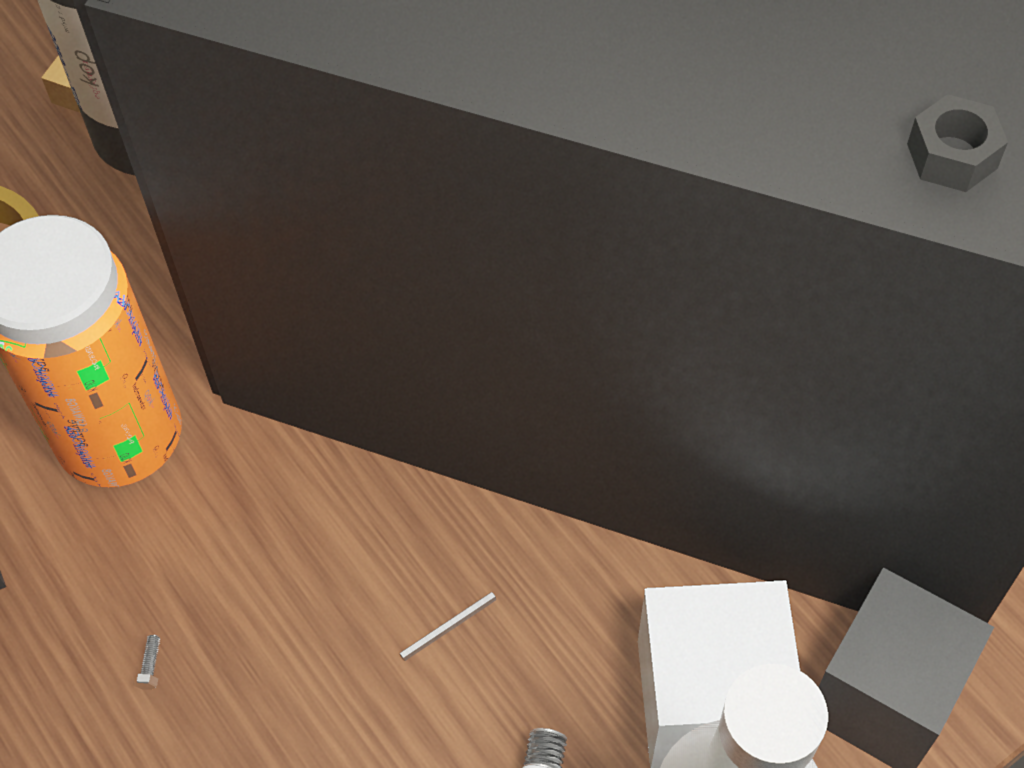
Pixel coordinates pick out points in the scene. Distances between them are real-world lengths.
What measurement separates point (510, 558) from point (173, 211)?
22.7 cm

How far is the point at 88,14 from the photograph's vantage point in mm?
550

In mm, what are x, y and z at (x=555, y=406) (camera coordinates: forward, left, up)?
(663, -18, -10)

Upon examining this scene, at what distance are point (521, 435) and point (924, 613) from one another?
0.189 meters

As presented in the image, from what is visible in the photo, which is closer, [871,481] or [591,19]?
[591,19]

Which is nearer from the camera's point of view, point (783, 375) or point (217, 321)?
point (783, 375)

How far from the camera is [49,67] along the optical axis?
0.873m

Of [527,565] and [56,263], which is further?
[527,565]

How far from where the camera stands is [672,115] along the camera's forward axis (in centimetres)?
51.6

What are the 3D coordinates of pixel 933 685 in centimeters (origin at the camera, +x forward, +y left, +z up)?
(64.1, -17.3, -12.4)

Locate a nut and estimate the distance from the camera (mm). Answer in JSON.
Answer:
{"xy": [964, 127], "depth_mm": 504}

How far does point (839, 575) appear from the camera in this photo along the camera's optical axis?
0.698m

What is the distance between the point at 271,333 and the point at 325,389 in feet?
0.140

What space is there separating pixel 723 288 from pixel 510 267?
3.32 inches

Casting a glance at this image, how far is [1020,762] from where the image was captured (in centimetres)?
142.4

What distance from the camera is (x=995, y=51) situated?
52.8 centimetres

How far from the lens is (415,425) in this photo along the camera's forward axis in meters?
0.726

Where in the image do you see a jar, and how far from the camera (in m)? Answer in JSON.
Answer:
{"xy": [83, 353], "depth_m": 0.657}

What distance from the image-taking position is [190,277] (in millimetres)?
685
